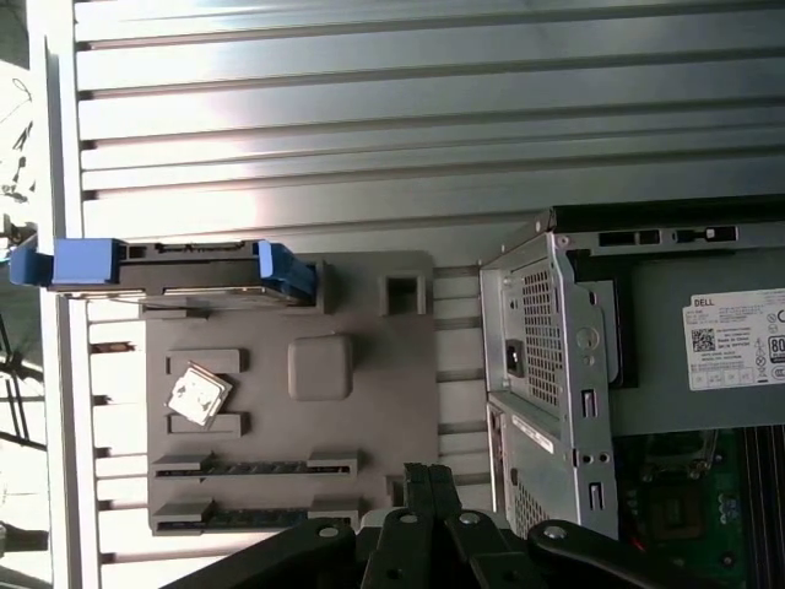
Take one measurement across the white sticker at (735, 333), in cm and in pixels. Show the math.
Physical span ≈ 4.2 cm
Opposite edges: (733, 292), (739, 385)
Apparent span = √((739 - 733)² + (385 - 292)²) = 93 px
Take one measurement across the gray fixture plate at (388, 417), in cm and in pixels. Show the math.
Physical span ≈ 21.6 cm
Opposite edges: (148, 385), (435, 380)
Apparent span = √((435 - 148)² + (385 - 380)²) = 287 px
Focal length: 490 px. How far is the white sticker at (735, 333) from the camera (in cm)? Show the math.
Distance = focal length · physical span / apparent span = 490 · 4.2 / 93 = 22.1 cm
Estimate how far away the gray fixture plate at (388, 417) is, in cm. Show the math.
Distance = focal length · physical span / apparent span = 490 · 21.6 / 287 = 36.9 cm
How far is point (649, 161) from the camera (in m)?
0.382
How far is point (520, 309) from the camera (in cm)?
31.9
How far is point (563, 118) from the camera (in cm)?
38.3
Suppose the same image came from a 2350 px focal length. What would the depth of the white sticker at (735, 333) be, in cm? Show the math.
Distance = focal length · physical span / apparent span = 2350 · 4.2 / 93 = 106.1 cm
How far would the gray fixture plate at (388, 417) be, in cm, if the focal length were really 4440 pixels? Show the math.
Distance = focal length · physical span / apparent span = 4440 · 21.6 / 287 = 334.2 cm
